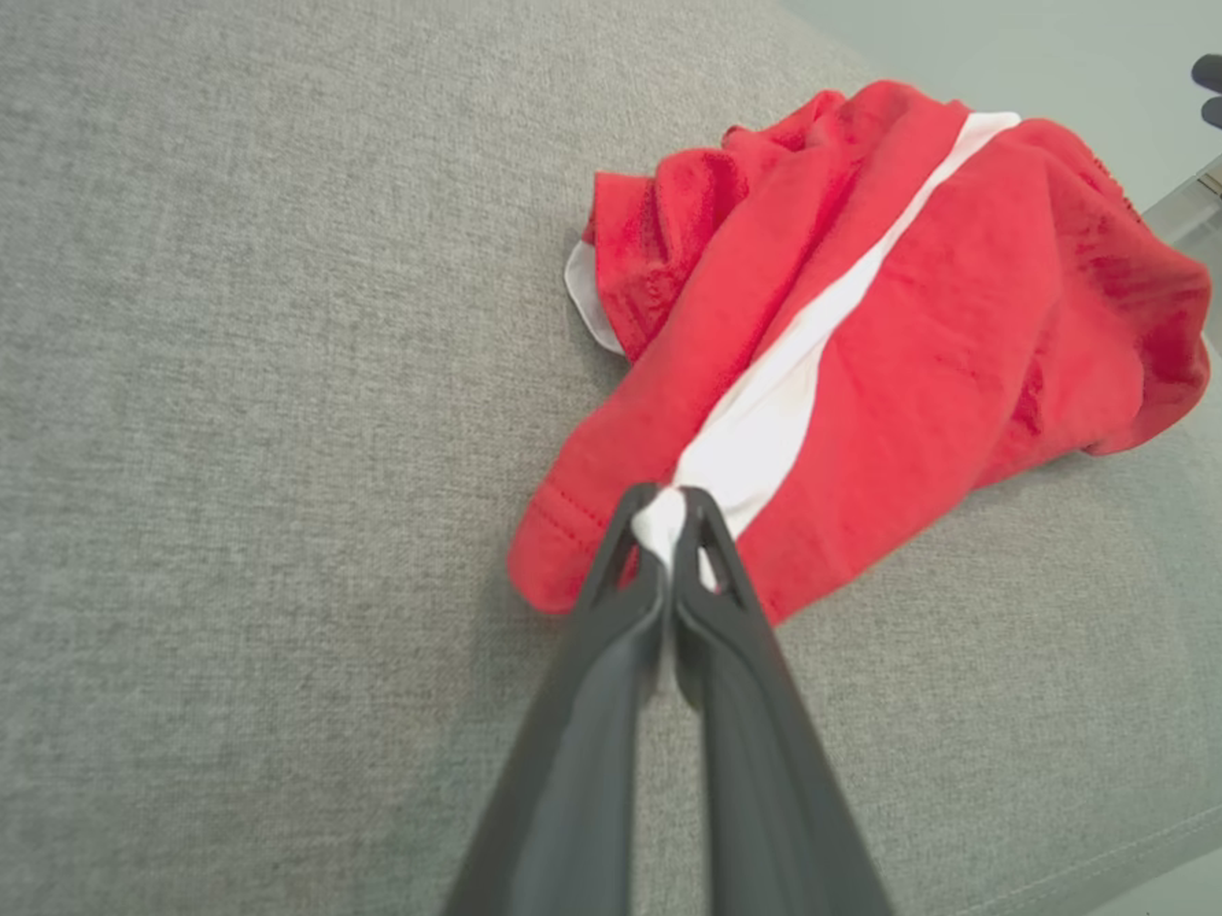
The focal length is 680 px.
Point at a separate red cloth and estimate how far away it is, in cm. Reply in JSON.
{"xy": [1015, 354], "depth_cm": 16.3}
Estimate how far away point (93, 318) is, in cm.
11.3
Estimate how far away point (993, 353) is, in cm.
16.2
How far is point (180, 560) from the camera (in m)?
0.107
